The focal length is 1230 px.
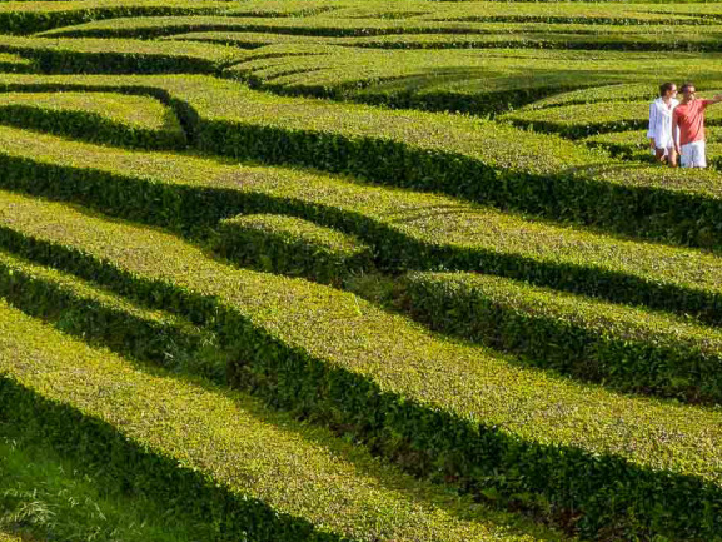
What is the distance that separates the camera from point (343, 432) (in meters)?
11.2

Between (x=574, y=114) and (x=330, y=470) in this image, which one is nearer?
(x=330, y=470)

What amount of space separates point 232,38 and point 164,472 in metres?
12.3

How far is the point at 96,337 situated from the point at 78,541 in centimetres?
320

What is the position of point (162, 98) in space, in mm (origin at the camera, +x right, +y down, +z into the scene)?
(-3094, -2661, 18585)

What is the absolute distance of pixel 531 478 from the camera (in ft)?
32.5

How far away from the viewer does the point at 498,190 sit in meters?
14.6

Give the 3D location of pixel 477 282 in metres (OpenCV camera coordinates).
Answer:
(1.10, 0.11, 12.35)

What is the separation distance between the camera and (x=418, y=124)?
16.2 m

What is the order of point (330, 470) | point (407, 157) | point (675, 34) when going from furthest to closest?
1. point (675, 34)
2. point (407, 157)
3. point (330, 470)

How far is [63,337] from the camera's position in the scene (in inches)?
507

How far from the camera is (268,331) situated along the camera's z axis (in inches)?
469

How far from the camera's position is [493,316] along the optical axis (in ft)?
39.4

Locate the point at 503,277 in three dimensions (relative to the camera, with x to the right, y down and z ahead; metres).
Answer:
(1.38, 0.06, 12.64)

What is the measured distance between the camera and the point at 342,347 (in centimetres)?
1157

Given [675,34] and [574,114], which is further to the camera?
[675,34]

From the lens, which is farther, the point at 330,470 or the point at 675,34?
the point at 675,34

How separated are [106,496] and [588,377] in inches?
174

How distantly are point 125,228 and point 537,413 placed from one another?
662 centimetres

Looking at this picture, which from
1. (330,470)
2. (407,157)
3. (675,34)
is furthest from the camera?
(675,34)

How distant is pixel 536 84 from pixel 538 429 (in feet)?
27.4

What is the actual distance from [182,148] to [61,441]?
6.61 m

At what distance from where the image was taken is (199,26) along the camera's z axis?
22.1 meters
